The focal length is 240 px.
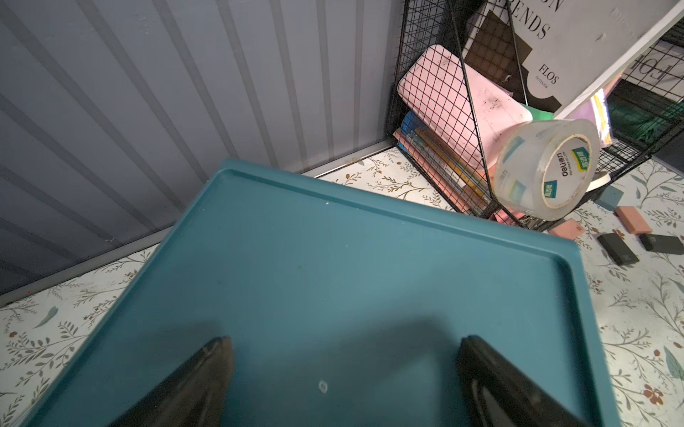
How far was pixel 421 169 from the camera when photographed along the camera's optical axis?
17.28 inches

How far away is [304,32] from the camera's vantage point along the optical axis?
306 millimetres

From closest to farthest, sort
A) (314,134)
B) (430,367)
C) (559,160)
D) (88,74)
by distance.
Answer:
(430,367)
(88,74)
(559,160)
(314,134)

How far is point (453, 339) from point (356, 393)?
44 millimetres

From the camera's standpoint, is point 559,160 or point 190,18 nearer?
point 190,18

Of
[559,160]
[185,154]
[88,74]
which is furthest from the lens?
[185,154]

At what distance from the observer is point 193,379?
2.88 inches

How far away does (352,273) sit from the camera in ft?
0.38

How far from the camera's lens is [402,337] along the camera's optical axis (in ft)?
0.32

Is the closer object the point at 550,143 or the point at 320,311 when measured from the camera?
the point at 320,311

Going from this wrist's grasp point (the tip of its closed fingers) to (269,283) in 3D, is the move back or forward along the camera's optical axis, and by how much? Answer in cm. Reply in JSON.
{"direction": "forward", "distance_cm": 1.7}

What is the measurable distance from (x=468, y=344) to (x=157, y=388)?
0.10m

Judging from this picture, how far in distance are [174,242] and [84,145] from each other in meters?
0.29

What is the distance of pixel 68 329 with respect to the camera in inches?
12.44

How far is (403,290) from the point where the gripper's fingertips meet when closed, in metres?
0.04

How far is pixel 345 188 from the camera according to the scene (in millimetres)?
138

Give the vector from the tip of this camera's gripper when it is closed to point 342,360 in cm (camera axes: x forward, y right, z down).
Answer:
(-0.1, 0.1, 0.5)

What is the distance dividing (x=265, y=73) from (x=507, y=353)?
360 millimetres

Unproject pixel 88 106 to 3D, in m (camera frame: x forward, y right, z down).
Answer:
(0.262, -0.277, -0.108)

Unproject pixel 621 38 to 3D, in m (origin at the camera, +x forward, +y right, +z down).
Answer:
(0.230, 0.271, -0.157)

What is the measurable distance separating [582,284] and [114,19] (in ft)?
1.30

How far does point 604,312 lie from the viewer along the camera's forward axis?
0.31 m

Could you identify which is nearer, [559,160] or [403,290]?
[403,290]

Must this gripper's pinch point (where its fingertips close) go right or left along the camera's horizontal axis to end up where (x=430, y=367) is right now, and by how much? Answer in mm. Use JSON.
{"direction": "right", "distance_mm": 34}

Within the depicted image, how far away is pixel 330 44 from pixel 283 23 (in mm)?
69

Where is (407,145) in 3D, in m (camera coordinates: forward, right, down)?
(0.455, 0.126, -0.119)

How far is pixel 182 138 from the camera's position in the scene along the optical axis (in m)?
0.33
